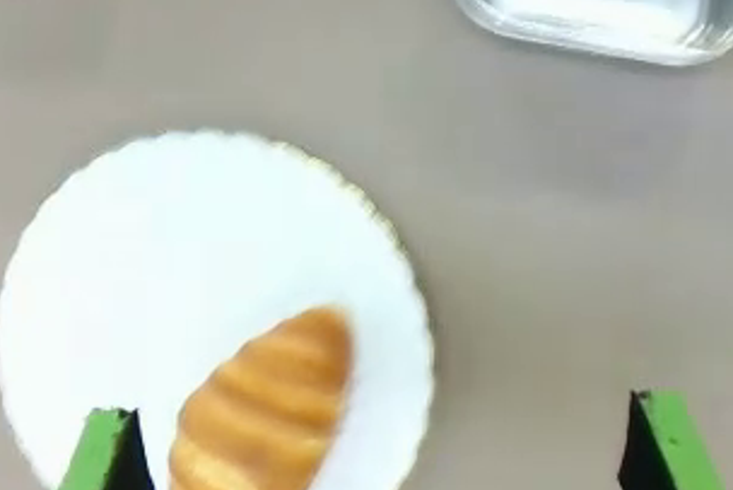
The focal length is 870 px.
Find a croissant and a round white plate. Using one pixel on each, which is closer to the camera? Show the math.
Croissant: at (256, 428), depth: about 37.1 cm
Round white plate: at (186, 242), depth: about 40.9 cm
Comparison: 37.1 < 40.9
Closer to the camera: croissant
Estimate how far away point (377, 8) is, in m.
0.402
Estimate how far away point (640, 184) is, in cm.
38.0
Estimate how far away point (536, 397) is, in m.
0.388
